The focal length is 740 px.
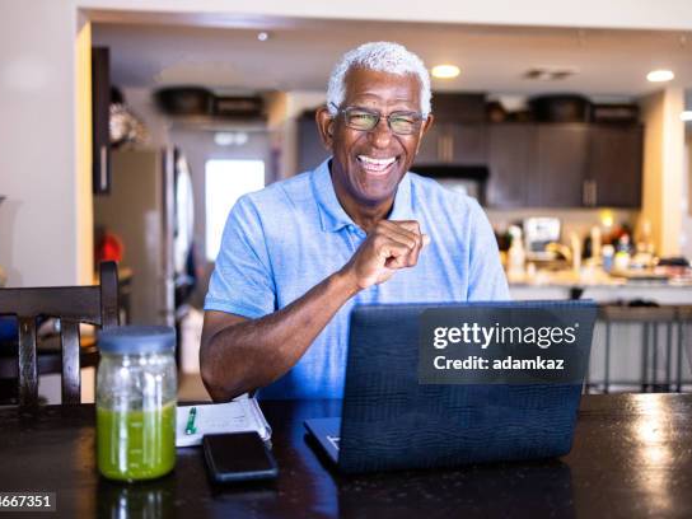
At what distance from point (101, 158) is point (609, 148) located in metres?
4.75

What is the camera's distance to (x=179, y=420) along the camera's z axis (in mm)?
1085

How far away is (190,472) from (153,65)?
5.01 m

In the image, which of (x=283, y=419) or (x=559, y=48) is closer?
(x=283, y=419)

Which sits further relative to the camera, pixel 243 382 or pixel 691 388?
pixel 691 388

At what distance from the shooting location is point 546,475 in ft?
2.98

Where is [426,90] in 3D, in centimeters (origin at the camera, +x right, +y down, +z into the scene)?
(16, -33, 147)

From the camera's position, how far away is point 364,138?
1475 mm

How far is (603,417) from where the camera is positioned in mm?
1173

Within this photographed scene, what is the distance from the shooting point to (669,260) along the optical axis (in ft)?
16.8

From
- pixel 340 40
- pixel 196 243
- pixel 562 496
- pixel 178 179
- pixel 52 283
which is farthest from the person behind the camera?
pixel 196 243

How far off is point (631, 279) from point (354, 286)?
398 centimetres

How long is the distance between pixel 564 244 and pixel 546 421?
20.8ft

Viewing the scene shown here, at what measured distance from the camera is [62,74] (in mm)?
3123

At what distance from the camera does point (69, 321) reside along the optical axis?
1461mm

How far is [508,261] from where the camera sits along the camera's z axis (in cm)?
633

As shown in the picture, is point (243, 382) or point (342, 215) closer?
point (243, 382)

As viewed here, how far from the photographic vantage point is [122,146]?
18.4 feet

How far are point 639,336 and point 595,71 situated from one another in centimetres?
224

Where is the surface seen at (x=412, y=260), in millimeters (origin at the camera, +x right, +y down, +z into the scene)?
(102, 1, 1133)

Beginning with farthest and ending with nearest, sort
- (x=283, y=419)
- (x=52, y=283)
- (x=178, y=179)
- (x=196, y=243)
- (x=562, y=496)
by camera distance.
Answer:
1. (x=196, y=243)
2. (x=178, y=179)
3. (x=52, y=283)
4. (x=283, y=419)
5. (x=562, y=496)

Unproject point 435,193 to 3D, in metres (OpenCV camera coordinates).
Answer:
(0.20, -0.15, 1.67)

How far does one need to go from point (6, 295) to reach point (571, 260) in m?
5.97
